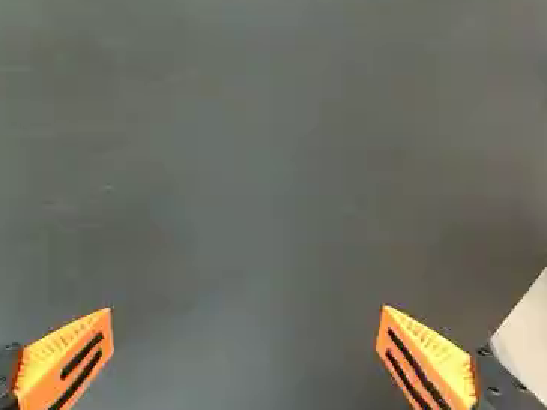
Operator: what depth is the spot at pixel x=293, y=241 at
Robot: 14.5 in
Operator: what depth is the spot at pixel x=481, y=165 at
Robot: 15.7 in
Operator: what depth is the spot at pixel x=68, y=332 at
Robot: 5.5 in
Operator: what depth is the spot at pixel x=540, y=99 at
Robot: 14.8 in
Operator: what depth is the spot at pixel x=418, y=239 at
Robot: 16.9 in
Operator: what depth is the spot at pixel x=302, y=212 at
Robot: 13.9 in
